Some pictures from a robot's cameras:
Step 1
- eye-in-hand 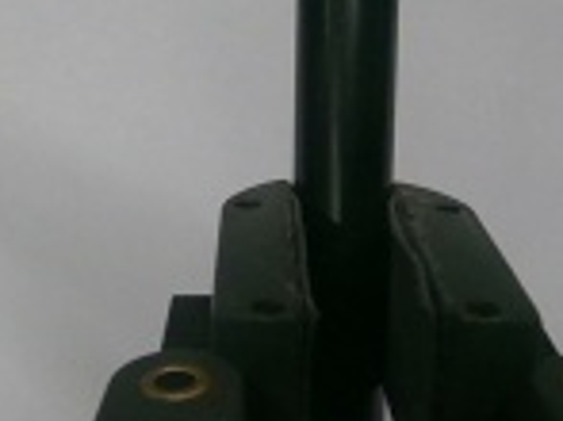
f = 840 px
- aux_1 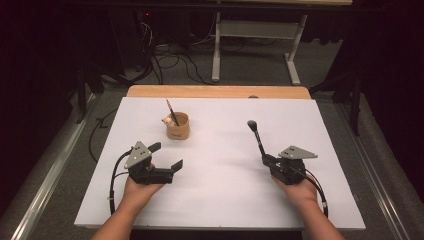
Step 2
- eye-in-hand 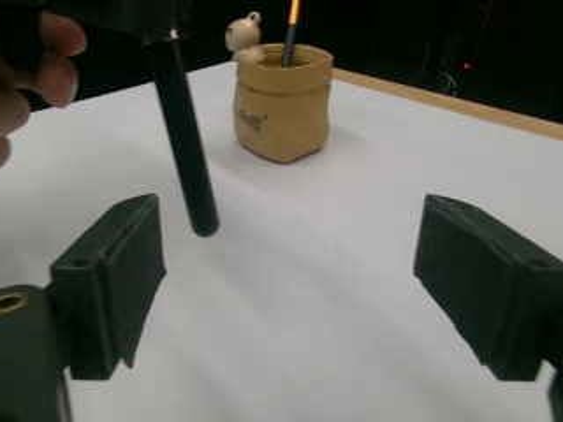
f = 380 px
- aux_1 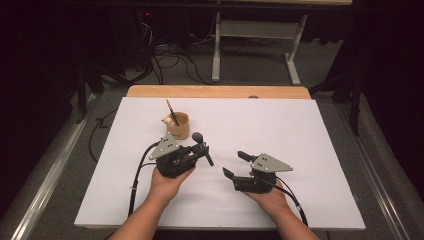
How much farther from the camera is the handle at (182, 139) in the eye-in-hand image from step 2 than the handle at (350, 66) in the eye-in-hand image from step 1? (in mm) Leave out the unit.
50
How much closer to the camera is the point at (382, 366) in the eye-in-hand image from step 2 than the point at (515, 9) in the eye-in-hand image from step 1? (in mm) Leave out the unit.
44
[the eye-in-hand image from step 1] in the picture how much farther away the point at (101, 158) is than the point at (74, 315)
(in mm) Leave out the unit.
25
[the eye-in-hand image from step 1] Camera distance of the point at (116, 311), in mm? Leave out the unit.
155
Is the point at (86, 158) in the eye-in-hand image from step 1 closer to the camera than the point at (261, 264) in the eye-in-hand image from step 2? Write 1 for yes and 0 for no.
1
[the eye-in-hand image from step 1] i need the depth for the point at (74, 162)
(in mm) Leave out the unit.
179
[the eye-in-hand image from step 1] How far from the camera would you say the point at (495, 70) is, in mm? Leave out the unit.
196
